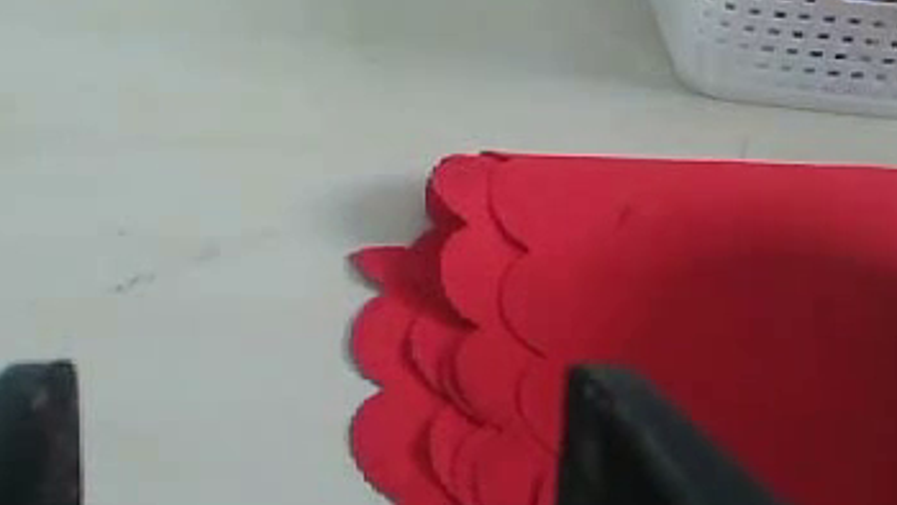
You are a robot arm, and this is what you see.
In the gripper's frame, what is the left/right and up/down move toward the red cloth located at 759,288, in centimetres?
right by 13 centimetres; down by 11 centimetres
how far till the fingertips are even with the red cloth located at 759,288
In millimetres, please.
approximately 246 millimetres
